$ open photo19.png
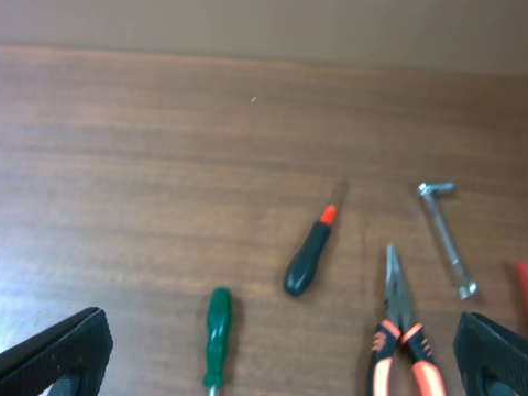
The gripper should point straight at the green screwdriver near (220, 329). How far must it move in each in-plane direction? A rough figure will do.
left by 5 centimeters, down by 13 centimeters
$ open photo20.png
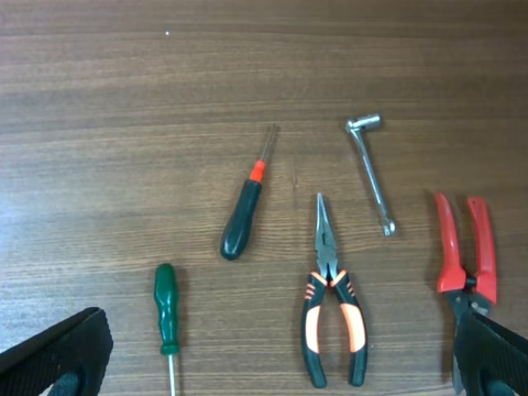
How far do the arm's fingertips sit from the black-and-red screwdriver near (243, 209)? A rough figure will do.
about 23 centimeters
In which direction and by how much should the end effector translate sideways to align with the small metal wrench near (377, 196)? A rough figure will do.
right by 9 centimeters
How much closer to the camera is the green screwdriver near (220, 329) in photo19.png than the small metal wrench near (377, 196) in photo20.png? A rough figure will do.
9 centimeters
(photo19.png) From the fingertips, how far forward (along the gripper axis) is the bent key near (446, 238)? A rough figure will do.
about 22 centimeters
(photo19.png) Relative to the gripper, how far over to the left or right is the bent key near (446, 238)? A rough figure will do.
right by 15 centimeters
